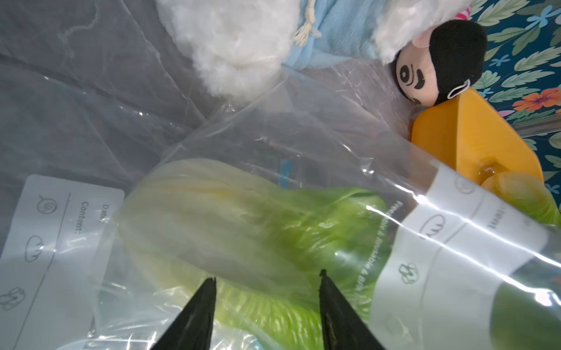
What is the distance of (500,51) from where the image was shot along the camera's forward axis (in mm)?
390

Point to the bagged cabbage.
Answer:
(218, 224)

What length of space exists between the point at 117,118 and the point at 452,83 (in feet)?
1.293

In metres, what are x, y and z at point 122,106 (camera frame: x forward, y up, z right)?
(0.158, 0.053, -0.120)

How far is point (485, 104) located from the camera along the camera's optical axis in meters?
0.303

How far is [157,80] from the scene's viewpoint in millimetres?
171

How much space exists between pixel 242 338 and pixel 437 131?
13.56 inches

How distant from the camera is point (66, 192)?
0.455 ft

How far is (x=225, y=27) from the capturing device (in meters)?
0.131

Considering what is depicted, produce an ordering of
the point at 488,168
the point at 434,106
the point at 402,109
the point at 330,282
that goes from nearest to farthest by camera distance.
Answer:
1. the point at 330,282
2. the point at 434,106
3. the point at 402,109
4. the point at 488,168

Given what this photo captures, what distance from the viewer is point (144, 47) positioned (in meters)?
0.169

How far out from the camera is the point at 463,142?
386 mm

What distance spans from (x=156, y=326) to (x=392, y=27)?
0.251 meters

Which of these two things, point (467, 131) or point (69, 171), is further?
point (467, 131)

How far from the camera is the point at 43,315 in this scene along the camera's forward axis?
12.7cm

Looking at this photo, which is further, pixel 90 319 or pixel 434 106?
pixel 434 106

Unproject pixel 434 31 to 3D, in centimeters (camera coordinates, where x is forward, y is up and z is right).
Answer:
(25.9, 18.0, 21.8)

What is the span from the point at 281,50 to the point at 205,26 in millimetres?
55
